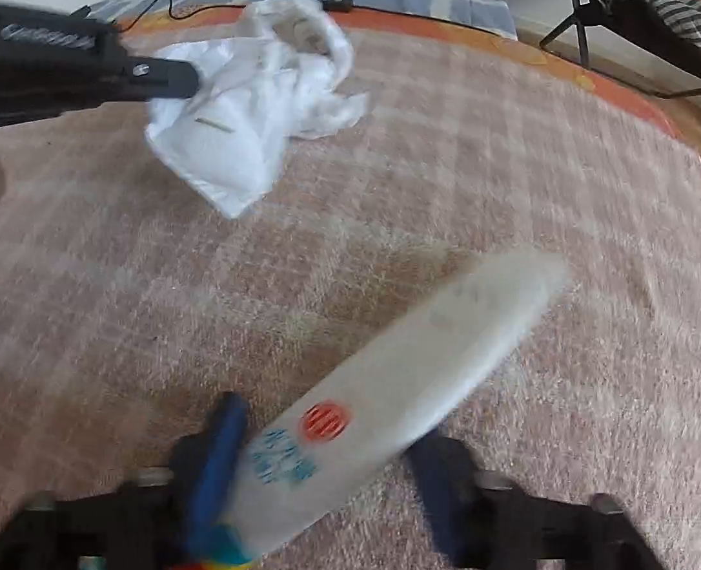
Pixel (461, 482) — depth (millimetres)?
77 millimetres

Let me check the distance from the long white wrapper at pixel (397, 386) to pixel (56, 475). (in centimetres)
12.3 centimetres

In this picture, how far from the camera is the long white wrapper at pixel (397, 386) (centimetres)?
10.2 centimetres

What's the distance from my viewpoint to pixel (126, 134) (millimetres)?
207 millimetres

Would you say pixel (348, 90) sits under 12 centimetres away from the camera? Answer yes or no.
no

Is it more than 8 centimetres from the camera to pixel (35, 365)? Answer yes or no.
yes

